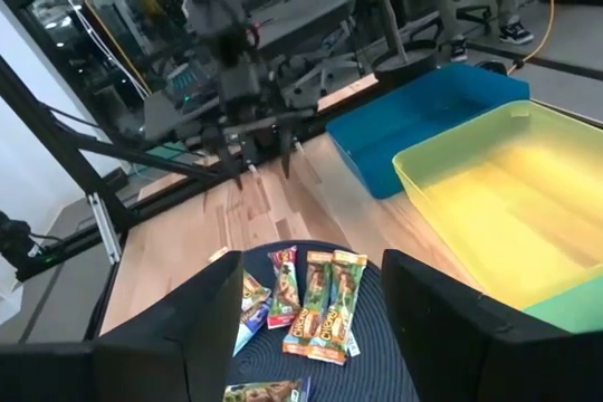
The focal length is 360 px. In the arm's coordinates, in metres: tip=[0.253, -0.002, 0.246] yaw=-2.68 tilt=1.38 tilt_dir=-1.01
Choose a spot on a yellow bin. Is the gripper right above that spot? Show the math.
Yellow bin: at (516, 180)
Spot straight below the gripper: below the picture
Error right in the picture ≈ 0.194 m
Error up in the picture ≈ 0.312 m
Picture right, in the arm's axes = (cos(yaw), sin(yaw)) = (cos(-2.68), sin(-2.68)) = (-0.895, -0.445)
Picture up, in the arm's axes = (-sin(yaw), cos(yaw)) = (0.445, -0.895)
Move = error right · picture right + error up · picture up = 0.194 · (-0.895, -0.445) + 0.312 · (0.445, -0.895) = (-0.035, -0.366) m
New position = tip + move = (0.253, -0.002) + (-0.035, -0.366) = (0.218, -0.368) m
Length of the move = √((-0.035)² + (-0.366)²) = 0.368 m
Lined up (within 0.02 m)? 0.368 ≥ 0.02, so no
